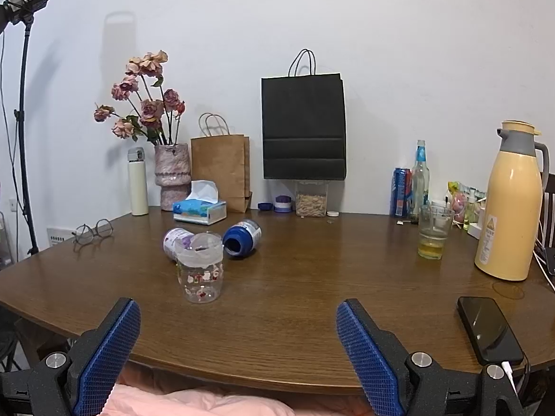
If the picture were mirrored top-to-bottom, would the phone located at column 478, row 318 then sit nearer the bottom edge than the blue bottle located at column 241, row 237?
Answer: no
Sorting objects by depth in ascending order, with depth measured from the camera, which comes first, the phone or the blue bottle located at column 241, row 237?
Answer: the phone
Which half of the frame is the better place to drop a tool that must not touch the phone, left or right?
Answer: left
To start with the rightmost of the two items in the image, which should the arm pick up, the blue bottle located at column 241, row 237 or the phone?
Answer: the phone
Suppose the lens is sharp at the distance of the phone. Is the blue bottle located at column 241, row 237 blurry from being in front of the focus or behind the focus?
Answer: behind the focus
